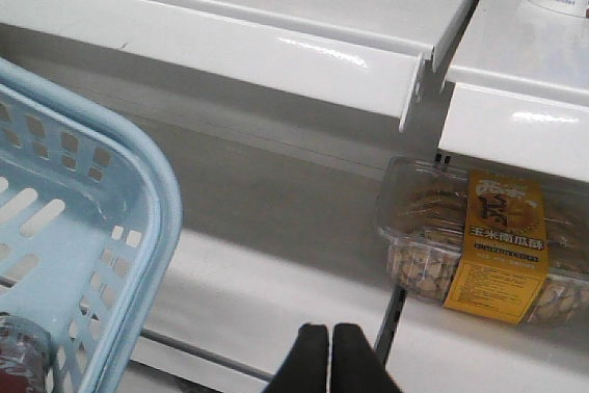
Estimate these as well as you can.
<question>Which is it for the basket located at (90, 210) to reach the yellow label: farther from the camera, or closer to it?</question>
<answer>farther</answer>
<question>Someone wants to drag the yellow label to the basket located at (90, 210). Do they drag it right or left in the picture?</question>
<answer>left</answer>
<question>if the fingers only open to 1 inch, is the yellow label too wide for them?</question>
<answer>yes</answer>
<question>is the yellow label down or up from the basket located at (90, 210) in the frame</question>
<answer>down</answer>
